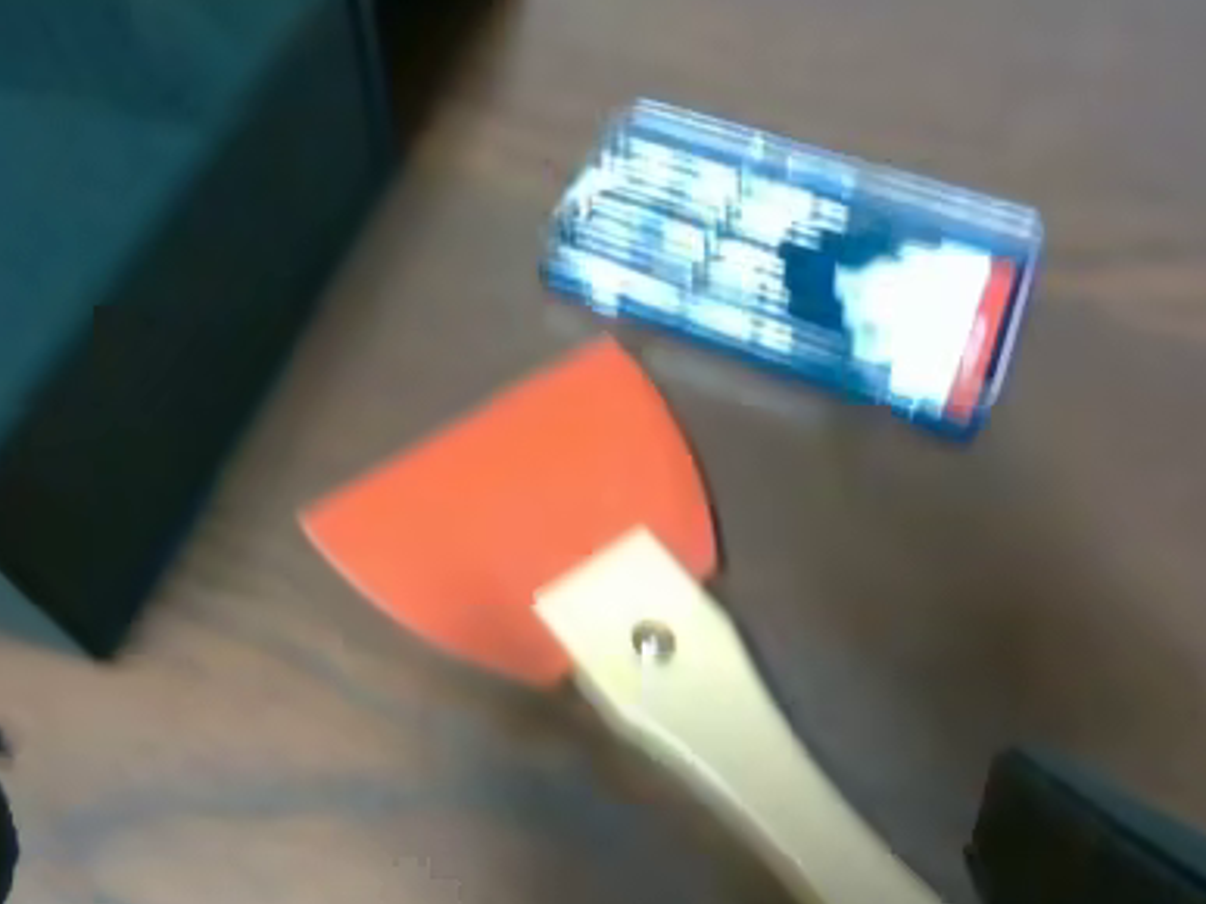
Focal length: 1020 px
approx. length of the small blue-and-white flat packet ... 0.136 m.
the small blue-and-white flat packet at (789, 260) to the wooden handle at (730, 743) straight line ... 0.150 m.
